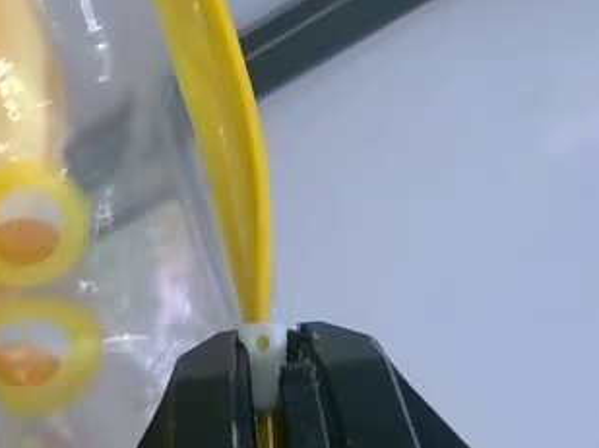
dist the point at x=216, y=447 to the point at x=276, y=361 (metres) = 0.018
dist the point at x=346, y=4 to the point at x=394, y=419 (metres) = 0.729
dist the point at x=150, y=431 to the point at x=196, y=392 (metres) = 0.007
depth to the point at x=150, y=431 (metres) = 0.074
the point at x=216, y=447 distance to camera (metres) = 0.071
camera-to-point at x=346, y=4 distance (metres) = 0.765
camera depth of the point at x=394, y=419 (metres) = 0.073
